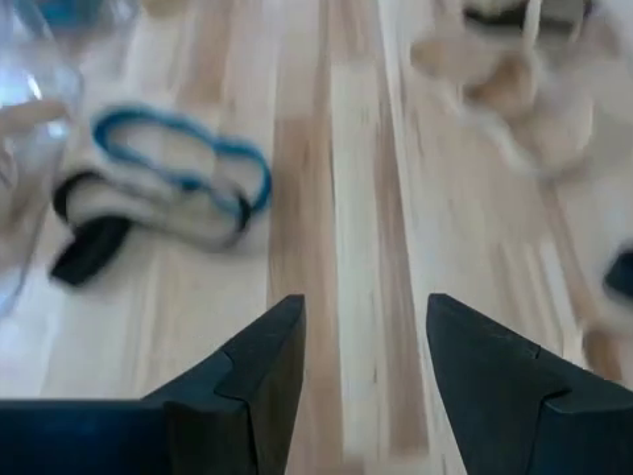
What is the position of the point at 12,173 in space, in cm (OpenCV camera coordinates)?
(-21.8, -4.6, 31.2)

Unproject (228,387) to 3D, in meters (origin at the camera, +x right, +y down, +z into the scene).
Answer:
(-0.012, 0.021, 0.061)

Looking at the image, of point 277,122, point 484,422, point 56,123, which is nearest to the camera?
point 484,422

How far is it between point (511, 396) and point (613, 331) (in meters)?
0.21

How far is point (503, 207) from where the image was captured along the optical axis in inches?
10.48

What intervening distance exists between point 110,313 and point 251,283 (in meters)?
0.09

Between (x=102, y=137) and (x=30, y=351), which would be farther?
(x=102, y=137)

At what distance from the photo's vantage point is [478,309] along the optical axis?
240 millimetres

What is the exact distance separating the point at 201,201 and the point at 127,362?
113mm

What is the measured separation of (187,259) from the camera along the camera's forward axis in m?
0.28

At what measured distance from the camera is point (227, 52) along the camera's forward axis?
14.37 inches

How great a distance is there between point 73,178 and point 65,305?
0.314ft

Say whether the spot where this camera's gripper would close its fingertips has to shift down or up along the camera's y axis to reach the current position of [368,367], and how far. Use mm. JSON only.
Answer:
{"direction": "down", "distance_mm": 52}

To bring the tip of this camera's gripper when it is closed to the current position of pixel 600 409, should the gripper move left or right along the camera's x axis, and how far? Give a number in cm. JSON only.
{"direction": "right", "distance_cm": 1.9}

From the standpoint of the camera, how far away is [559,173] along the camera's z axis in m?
0.27

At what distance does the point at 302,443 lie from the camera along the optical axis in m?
0.22

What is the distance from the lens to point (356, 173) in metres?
0.29

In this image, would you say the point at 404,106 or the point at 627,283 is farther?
the point at 404,106

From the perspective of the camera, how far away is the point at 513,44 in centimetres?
32.3

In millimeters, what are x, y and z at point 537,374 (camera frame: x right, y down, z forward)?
(34, 21, 64)

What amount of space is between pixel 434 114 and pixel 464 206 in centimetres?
7.9

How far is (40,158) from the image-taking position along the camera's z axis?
13.07 inches

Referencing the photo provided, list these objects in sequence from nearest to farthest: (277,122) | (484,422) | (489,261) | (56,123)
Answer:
1. (484,422)
2. (489,261)
3. (277,122)
4. (56,123)

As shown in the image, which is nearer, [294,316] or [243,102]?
[294,316]

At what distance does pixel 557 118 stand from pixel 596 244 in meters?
0.10

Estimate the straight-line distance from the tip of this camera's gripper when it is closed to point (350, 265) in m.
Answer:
0.15

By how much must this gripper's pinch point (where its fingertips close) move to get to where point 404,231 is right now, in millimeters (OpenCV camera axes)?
(41, -24, 160)
